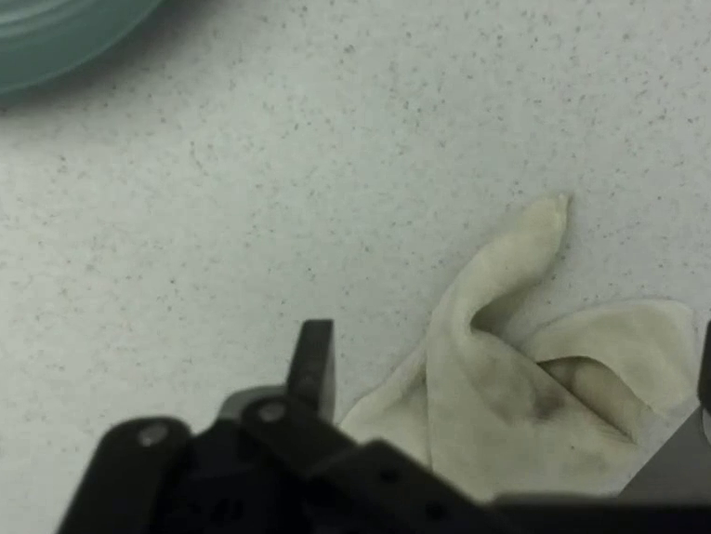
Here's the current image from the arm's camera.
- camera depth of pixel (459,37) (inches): 11.2
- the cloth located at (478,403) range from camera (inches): 12.7
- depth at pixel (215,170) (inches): 12.1
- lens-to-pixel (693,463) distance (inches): 14.8
